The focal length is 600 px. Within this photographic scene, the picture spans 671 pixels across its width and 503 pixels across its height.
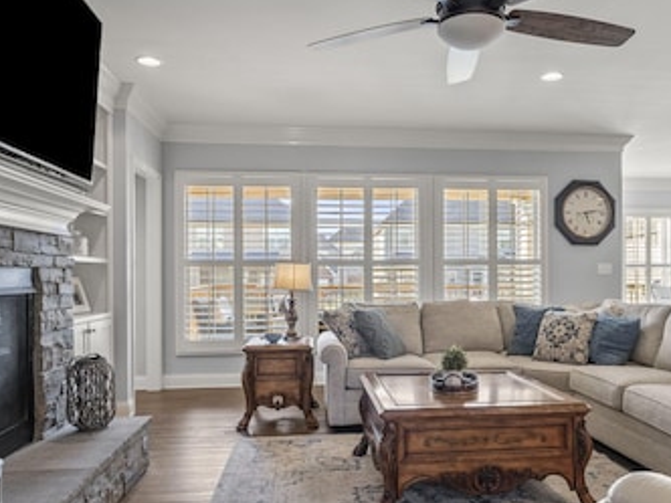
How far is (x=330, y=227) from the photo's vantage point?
6.14m

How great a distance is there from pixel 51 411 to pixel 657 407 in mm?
3246

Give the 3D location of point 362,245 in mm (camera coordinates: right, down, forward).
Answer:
(295, -54, 6150)

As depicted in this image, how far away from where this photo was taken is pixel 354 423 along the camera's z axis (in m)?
4.24

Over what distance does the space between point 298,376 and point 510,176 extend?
335 centimetres

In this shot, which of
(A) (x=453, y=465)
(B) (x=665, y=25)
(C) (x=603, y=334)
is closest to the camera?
(A) (x=453, y=465)

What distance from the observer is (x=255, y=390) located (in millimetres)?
4330

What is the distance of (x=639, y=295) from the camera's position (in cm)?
906

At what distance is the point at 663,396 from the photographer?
312cm

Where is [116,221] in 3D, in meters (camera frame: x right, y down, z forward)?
(-1.68, -0.22, 4.73)

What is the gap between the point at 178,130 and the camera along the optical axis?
5.99 m

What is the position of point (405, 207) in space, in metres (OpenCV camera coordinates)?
(0.74, -0.45, 6.20)

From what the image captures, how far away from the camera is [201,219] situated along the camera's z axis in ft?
19.9

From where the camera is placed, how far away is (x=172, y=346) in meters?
5.96

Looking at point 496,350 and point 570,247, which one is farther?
point 570,247

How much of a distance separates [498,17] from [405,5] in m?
0.86

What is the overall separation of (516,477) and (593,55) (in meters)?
2.79

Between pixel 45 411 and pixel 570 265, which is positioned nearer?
pixel 45 411

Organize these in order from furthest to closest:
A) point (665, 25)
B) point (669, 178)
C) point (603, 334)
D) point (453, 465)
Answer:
1. point (669, 178)
2. point (603, 334)
3. point (665, 25)
4. point (453, 465)

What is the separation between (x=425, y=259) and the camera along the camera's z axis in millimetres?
6210

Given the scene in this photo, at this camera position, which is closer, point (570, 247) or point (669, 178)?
point (570, 247)

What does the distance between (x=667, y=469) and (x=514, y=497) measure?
846mm

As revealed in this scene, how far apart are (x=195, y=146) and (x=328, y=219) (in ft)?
4.92
